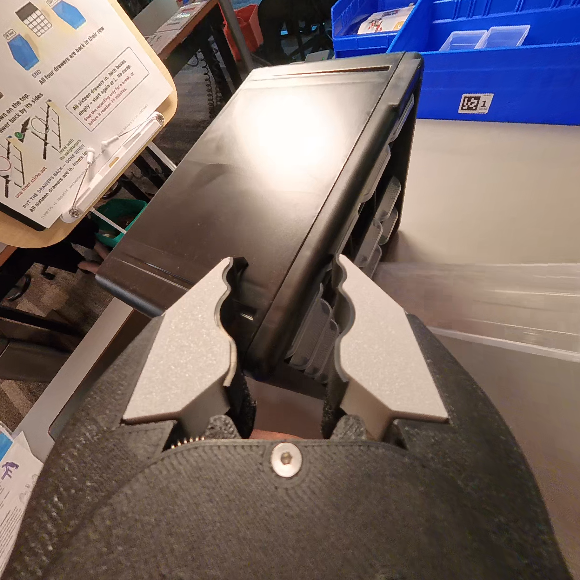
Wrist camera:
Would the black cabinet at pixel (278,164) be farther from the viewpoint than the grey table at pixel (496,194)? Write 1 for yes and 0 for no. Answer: 0
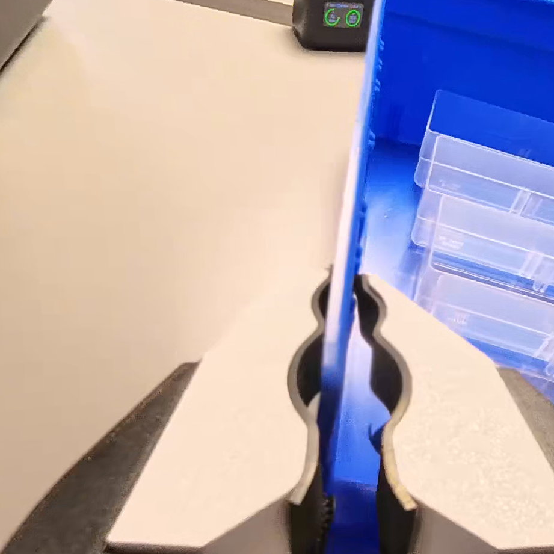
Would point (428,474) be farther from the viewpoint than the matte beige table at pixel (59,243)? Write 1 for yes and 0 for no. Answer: 0
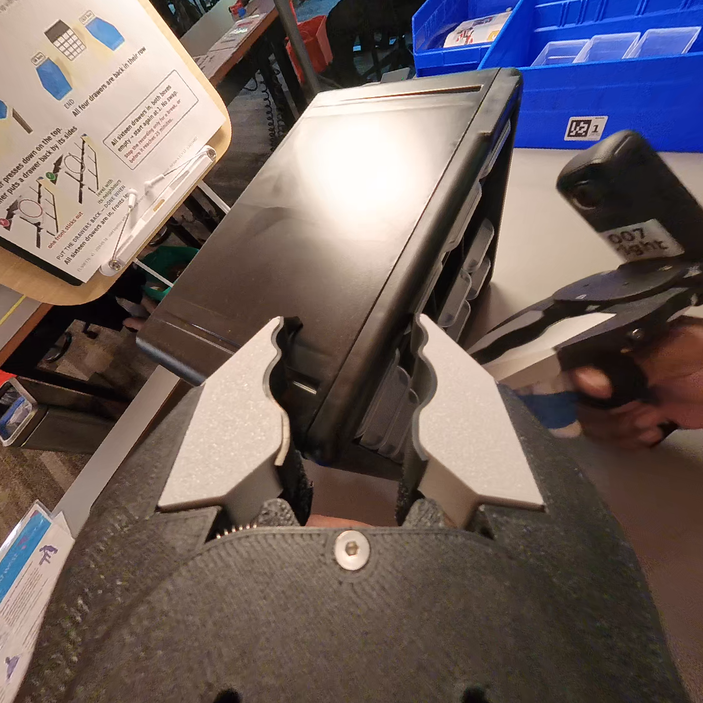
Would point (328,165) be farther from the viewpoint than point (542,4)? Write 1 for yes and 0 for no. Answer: 0
